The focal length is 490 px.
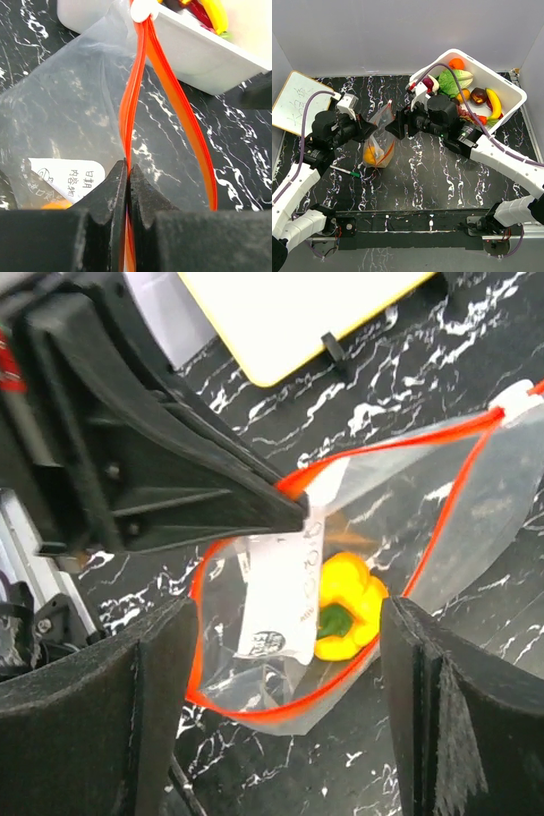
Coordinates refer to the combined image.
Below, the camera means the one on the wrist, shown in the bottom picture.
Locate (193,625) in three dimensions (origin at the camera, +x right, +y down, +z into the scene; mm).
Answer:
(-23, 24, 145)

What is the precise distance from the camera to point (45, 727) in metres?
0.063

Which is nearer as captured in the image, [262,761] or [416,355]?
[262,761]

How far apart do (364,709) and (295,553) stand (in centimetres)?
22.6

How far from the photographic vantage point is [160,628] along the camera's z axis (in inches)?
4.49

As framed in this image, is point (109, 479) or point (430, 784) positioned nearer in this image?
point (430, 784)

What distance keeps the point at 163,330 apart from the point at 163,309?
2.8 cm

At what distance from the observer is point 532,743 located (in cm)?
4.9

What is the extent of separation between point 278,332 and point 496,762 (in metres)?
0.542

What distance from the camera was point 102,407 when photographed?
17.8cm

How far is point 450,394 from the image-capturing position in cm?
48.0

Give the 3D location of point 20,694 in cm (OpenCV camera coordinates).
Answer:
(-3.8, 2.3, 7.7)

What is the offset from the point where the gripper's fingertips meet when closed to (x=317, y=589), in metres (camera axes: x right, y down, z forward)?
(0.017, 0.002, 0.082)

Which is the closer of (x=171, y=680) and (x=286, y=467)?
(x=171, y=680)

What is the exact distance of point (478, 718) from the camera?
0.063 m

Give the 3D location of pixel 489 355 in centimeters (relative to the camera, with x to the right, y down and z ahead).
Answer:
(22.1, -19.1, 47.9)

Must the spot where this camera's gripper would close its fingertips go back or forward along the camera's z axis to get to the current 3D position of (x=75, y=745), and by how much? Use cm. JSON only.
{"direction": "back", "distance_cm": 7.8}

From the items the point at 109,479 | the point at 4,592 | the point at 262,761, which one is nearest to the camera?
the point at 109,479

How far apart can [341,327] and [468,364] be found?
5.57 inches

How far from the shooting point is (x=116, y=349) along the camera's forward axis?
18.4 cm

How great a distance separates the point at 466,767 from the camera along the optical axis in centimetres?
6.8

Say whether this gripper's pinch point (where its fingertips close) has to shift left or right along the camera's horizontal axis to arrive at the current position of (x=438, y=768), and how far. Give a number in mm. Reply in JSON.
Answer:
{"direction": "right", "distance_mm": 24}

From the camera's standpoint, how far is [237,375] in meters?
0.608

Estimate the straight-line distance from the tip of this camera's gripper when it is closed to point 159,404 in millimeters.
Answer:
93

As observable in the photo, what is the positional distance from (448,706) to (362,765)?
34.5 centimetres

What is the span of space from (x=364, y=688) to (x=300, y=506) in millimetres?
245

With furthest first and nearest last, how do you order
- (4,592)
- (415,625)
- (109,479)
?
(4,592)
(109,479)
(415,625)
